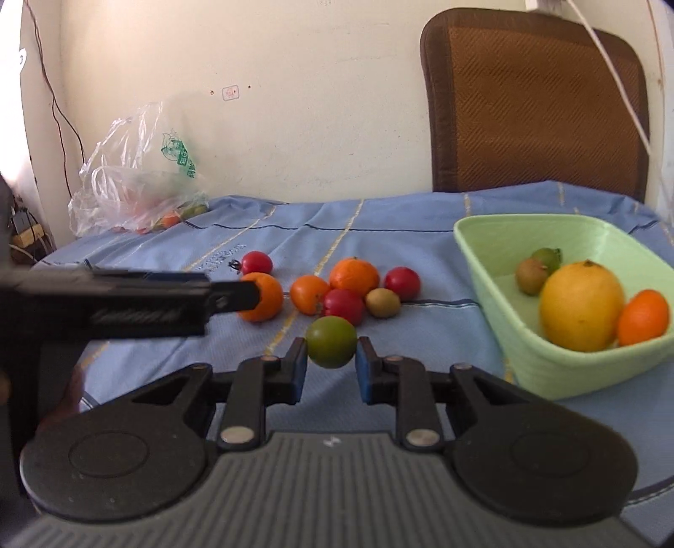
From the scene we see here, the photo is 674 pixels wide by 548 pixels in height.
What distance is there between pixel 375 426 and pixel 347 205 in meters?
0.374

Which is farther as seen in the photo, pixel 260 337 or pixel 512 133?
pixel 512 133

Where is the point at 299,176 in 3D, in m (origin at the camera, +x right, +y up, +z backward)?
(-0.050, 0.156, -0.505)

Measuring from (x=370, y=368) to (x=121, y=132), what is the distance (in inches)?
23.78

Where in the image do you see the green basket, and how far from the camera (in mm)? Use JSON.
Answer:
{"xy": [476, 235], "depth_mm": 239}

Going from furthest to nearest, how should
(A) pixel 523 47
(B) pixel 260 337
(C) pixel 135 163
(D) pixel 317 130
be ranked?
(C) pixel 135 163
(D) pixel 317 130
(A) pixel 523 47
(B) pixel 260 337

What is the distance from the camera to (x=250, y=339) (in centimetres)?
22.1

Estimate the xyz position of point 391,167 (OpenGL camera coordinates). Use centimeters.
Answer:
(9.4, 15.5, -45.3)

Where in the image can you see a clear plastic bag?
[139,185]

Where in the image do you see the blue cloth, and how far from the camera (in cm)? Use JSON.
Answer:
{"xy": [401, 211], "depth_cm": 41.2}

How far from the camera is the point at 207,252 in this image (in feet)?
1.247

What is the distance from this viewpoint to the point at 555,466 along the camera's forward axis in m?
0.038

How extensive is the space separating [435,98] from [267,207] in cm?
32.3

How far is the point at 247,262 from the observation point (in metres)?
0.289

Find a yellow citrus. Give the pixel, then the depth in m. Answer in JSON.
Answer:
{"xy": [581, 305], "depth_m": 0.133}

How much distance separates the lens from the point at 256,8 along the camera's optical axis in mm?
366

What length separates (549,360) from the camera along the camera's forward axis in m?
0.108

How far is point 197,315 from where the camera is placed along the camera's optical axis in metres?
0.123

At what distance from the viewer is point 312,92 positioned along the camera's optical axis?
0.425m

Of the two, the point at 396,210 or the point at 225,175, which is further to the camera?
the point at 225,175

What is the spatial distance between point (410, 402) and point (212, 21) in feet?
1.983

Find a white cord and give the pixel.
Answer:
(619, 82)

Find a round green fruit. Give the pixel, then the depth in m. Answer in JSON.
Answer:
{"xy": [330, 342], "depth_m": 0.138}
